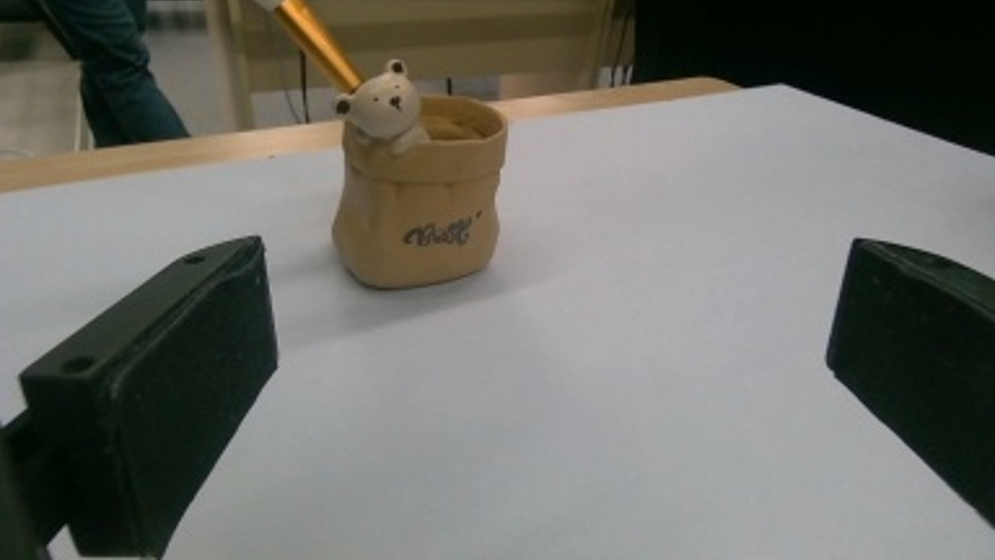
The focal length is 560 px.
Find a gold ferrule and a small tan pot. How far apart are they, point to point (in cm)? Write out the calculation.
Gold ferrule: at (299, 22), depth ≈ 25.3 cm
Small tan pot: at (418, 224), depth ≈ 25.5 cm
Gap across the image ≈ 10.6 cm
Depth gap = 25.5 - 25.3 = 0.2 cm
Distance = √(gap across the image² + depth gap²) = √(10.6² + 0.2²) = 10.6 cm
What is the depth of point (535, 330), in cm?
26.1
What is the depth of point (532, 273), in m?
0.300
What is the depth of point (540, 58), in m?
1.894
